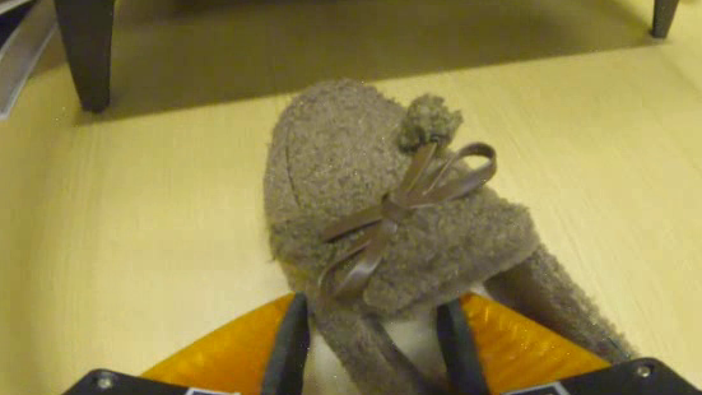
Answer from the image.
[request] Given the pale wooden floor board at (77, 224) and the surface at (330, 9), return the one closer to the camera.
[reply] The pale wooden floor board at (77, 224)
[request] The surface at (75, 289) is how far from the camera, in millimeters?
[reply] 166 millimeters
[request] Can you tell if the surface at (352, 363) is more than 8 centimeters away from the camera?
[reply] Yes
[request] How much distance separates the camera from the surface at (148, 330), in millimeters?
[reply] 161 millimeters
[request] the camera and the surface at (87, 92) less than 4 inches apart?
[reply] No
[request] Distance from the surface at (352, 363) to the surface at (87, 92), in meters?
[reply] 0.216 meters
